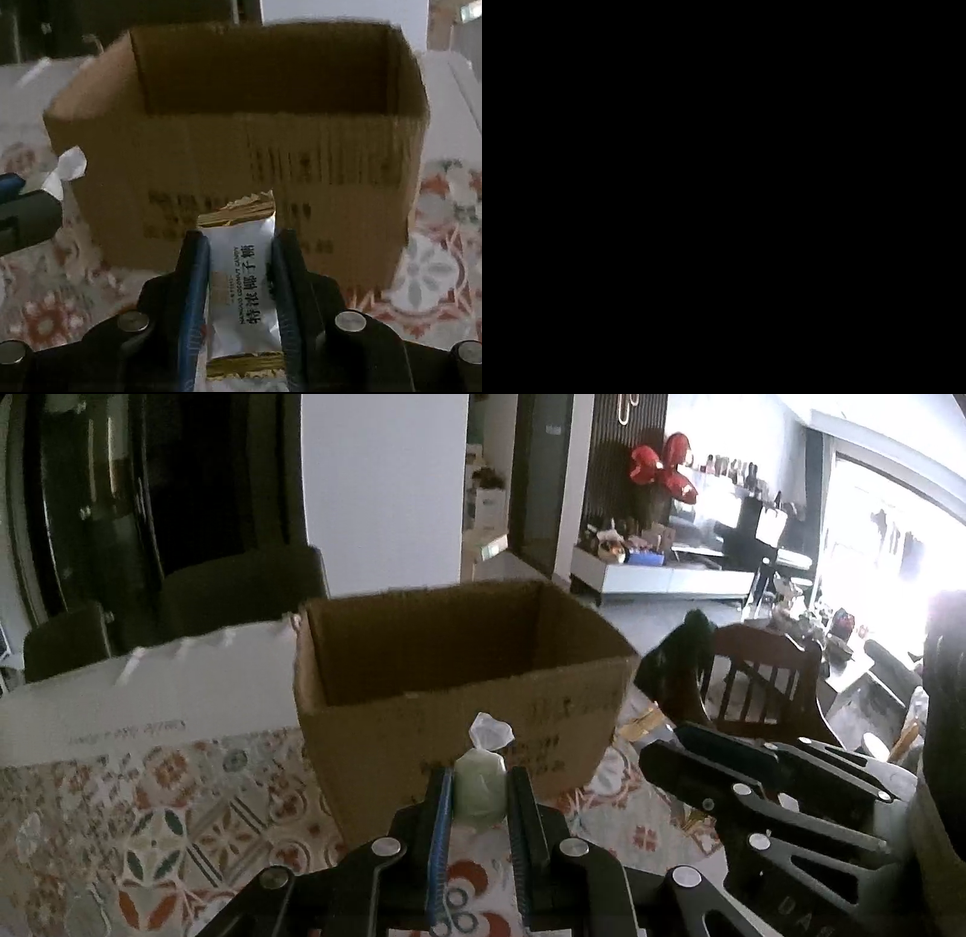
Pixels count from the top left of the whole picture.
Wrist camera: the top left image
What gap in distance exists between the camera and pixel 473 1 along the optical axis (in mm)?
1504

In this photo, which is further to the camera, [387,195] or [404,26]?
[404,26]

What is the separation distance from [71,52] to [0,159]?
1482mm

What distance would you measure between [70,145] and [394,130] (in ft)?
0.626

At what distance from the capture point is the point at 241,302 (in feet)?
0.368

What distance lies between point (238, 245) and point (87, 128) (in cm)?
15.3

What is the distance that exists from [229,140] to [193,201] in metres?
0.056

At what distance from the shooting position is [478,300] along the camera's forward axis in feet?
0.860

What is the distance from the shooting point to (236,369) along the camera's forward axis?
0.358 feet

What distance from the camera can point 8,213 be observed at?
0.395 feet

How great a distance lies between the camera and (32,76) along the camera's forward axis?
2.319 ft

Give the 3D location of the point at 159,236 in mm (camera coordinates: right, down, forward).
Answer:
(-57, 29, 287)

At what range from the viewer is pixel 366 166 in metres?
0.206

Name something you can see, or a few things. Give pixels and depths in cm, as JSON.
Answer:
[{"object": "white candy packet", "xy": [241, 294], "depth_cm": 11.3}, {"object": "box", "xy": [253, 138], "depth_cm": 20.9}]

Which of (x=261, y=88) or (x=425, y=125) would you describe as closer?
(x=425, y=125)

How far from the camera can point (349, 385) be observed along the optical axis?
7.1 centimetres

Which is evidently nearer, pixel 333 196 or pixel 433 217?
pixel 333 196

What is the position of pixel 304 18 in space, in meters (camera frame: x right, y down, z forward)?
(0.220, -0.606, 1.314)
